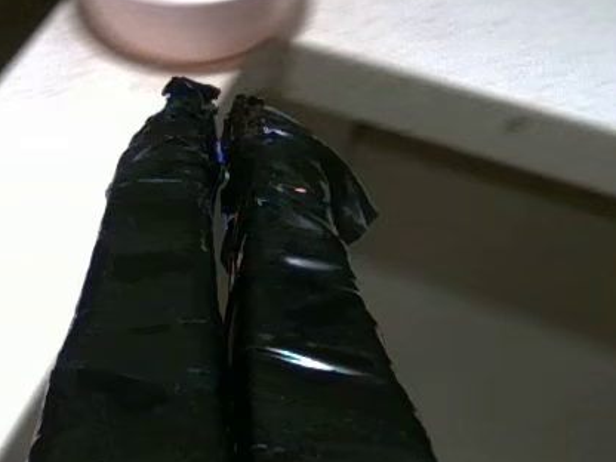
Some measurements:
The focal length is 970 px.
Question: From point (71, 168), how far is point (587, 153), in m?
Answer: 0.23 m

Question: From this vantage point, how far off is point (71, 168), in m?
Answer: 0.40 m

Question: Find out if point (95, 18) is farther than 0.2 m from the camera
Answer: Yes

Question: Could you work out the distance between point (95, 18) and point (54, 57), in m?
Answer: 0.03 m

